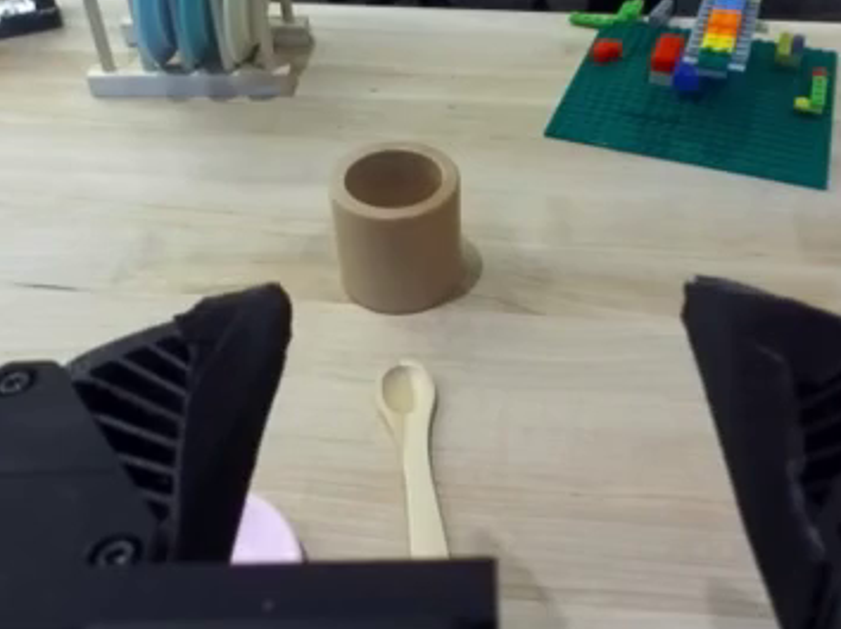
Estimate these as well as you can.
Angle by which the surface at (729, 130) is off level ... 1°
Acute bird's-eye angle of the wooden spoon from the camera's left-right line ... 87°
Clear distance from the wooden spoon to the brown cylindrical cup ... 3.0 cm
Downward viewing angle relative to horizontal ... 45°
